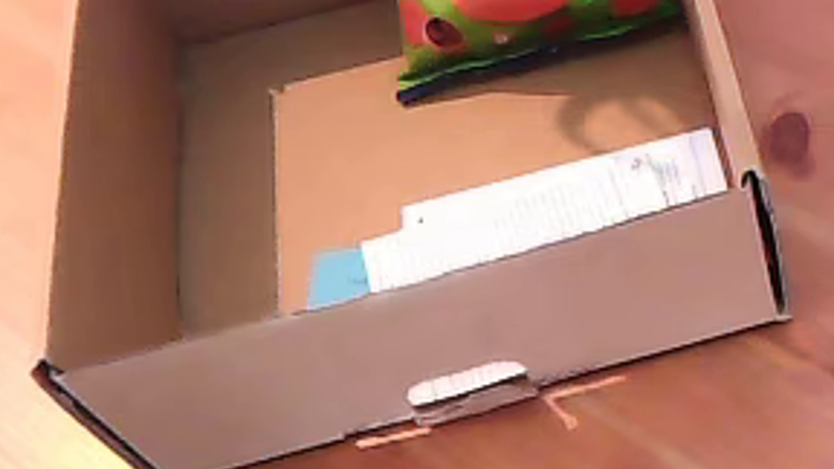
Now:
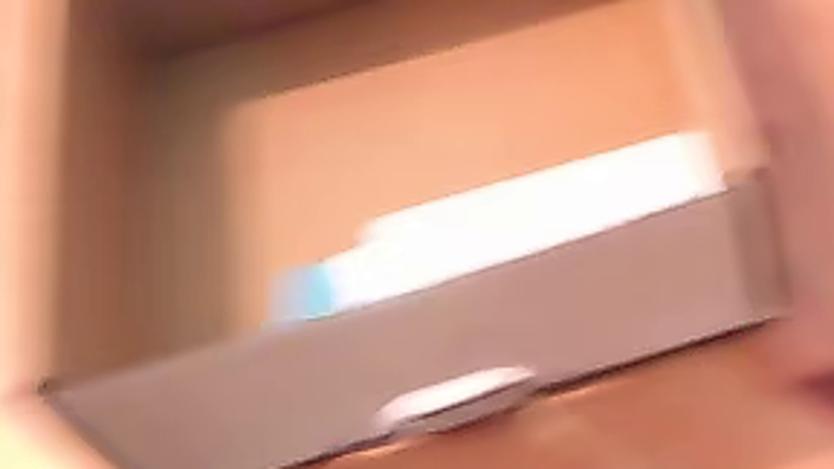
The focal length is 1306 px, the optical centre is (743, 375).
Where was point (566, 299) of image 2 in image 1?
[606, 287]
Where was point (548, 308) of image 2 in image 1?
[589, 296]
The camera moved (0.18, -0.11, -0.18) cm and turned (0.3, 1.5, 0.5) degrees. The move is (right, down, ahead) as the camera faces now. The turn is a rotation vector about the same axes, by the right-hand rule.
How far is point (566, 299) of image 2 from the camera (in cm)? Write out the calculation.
Match in image 1: (606, 287)
Lens distortion: small
With the camera's turn undone = (606, 287) rotated by (-0.3, -1.5, -0.5) degrees = (571, 295)
Disparity in x = 571 - 566 = 5 px, too small to triangulate
Depth ~ 36.2 cm
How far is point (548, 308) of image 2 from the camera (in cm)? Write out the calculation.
Match in image 1: (589, 296)
Lens distortion: small
With the camera's turn undone = (589, 296) rotated by (-0.3, -1.5, -0.5) degrees = (554, 304)
Disparity in x = 554 - 548 = 6 px, too small to triangulate
Depth ~ 36.4 cm
